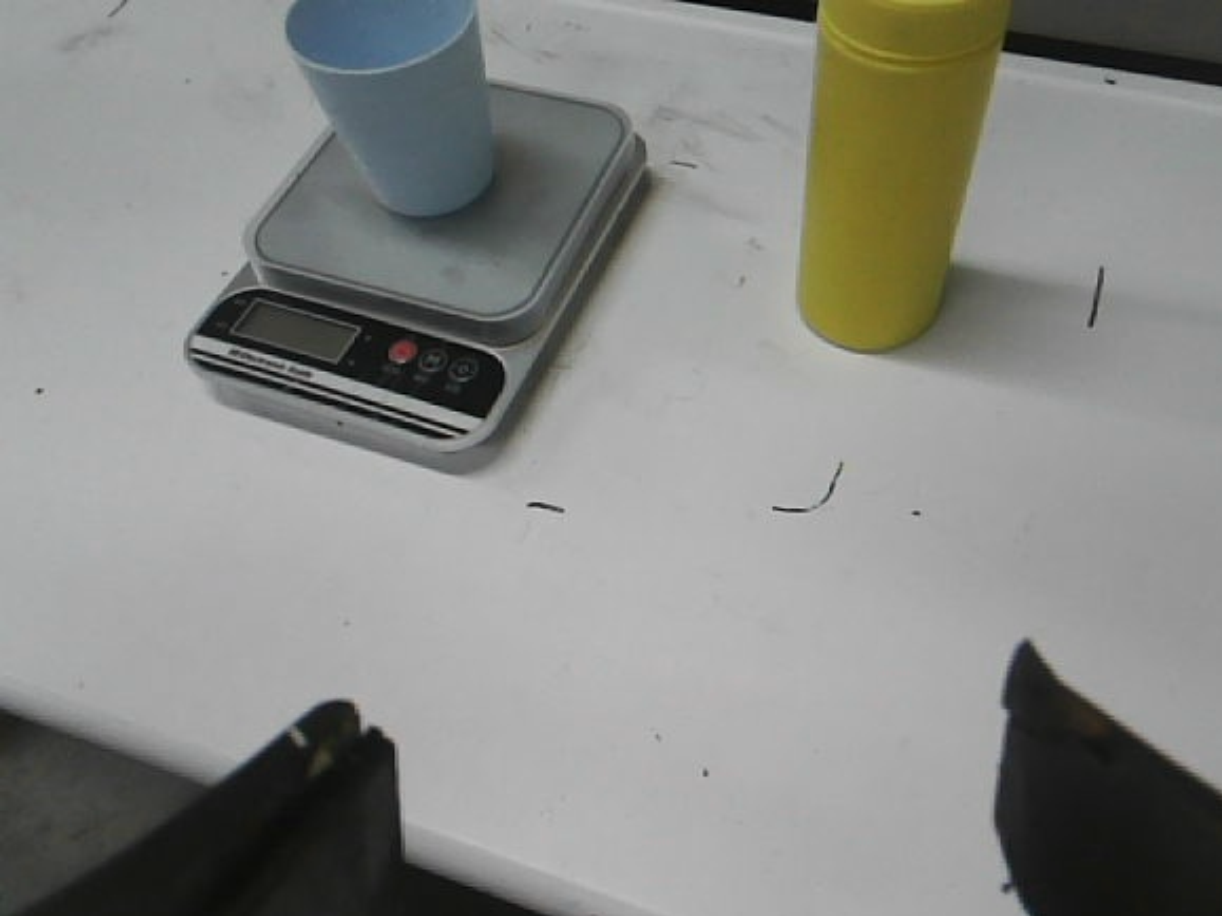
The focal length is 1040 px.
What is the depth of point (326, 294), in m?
0.46
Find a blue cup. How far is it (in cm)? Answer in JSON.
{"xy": [410, 110], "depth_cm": 40.4}
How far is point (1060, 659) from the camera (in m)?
0.38
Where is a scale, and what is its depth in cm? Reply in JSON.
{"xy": [376, 328], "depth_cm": 45.0}
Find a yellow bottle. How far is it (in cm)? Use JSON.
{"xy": [902, 64], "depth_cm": 33.1}
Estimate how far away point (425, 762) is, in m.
0.36
